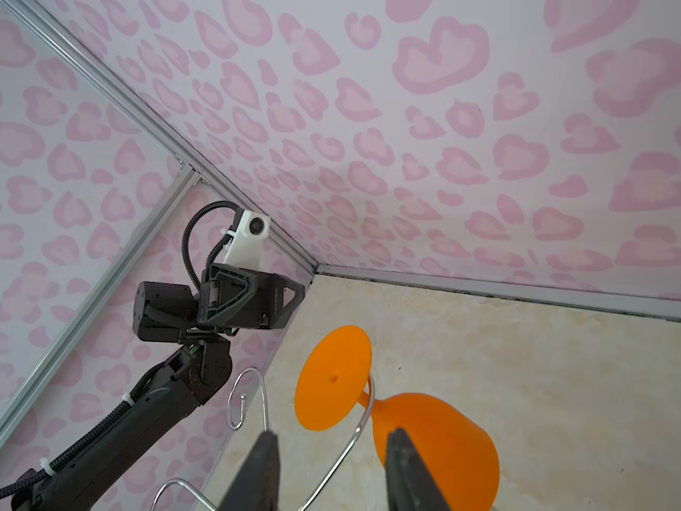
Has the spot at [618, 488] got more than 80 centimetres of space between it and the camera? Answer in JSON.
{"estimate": false}

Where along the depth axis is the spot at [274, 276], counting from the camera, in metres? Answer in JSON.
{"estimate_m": 0.450}

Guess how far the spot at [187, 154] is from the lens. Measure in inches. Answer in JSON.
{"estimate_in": 29.7}

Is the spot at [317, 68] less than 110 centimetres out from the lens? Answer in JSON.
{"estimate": true}

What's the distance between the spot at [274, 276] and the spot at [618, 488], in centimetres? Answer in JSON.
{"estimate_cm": 43.0}

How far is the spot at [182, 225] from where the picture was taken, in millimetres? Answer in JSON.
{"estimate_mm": 783}

